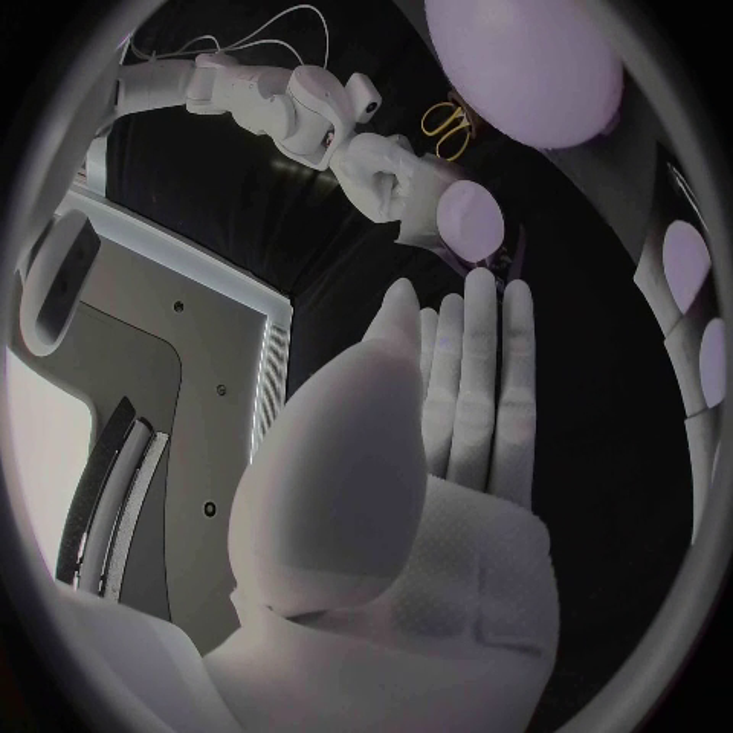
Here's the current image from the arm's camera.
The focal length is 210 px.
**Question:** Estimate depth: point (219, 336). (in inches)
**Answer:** 48.8in.

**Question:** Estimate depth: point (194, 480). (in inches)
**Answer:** 36.4in.

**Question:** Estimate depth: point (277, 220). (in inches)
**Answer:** 48.1in.

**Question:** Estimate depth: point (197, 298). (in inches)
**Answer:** 45.4in.

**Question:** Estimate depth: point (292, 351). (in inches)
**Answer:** 63.1in.

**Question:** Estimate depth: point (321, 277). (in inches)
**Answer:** 56.7in.

